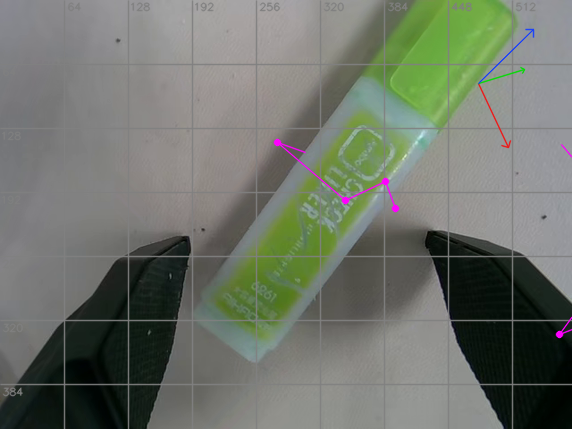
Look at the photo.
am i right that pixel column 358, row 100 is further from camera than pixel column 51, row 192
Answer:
nope
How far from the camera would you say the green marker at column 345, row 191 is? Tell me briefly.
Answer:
I'd say 3.2 inches.
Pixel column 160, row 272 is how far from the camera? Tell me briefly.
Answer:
The depth is 3.1 inches.
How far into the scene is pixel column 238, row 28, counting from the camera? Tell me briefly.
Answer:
Roughly 3.8 inches from the viewpoint.
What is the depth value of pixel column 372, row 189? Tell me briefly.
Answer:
Roughly 3.2 inches from the viewpoint.
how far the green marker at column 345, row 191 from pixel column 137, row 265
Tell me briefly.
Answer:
About 1.9 inches apart.
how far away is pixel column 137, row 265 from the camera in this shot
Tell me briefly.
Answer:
2.8 inches from the camera.
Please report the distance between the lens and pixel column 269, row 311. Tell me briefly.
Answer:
3.4 inches, roughly.
